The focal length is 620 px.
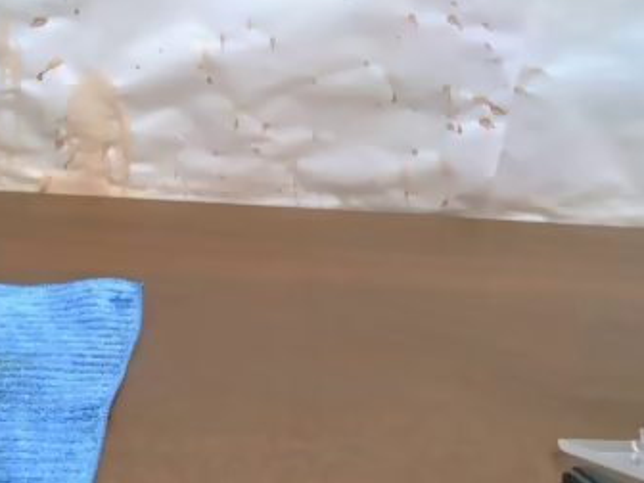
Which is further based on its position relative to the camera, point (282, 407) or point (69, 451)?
point (282, 407)

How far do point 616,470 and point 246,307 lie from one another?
24.9cm

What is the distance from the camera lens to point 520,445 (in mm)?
364

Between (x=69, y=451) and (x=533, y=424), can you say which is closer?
(x=69, y=451)

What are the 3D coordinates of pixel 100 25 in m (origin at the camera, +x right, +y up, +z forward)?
(-0.196, 0.191, 0.538)

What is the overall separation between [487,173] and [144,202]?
1.114 ft

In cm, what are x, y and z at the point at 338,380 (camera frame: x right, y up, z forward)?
(1.0, -8.8, 39.2)

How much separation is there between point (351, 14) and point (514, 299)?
283mm

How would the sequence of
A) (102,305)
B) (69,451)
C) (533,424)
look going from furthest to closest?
(102,305) → (533,424) → (69,451)

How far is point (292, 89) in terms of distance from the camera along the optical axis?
0.59 meters

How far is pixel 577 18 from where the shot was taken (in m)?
0.60

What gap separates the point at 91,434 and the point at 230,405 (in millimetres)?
82

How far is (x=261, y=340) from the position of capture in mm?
418

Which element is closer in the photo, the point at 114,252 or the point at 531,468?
the point at 531,468

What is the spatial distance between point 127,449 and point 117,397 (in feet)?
0.14

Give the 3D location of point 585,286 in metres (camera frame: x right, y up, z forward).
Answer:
(0.219, -0.039, 0.553)

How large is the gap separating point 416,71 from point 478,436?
354mm

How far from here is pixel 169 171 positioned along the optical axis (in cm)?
60.1

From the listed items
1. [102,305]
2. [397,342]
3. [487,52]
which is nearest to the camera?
[102,305]

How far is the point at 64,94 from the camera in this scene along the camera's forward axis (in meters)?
0.56

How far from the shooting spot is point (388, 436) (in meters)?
0.35

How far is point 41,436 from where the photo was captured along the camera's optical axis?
30.5 cm

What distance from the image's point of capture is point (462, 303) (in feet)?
1.64
